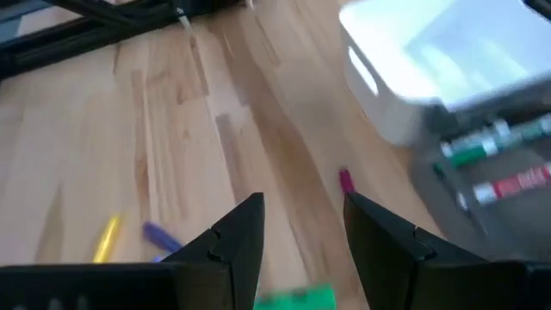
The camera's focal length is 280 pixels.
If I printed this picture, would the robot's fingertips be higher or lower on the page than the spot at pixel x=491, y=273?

higher

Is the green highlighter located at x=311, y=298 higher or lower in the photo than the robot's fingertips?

lower

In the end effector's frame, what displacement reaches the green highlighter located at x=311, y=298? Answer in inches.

0.5 inches right, 4.8 inches down and 2.6 inches forward

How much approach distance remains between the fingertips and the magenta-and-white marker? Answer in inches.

4.6 inches

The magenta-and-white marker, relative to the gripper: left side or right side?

right

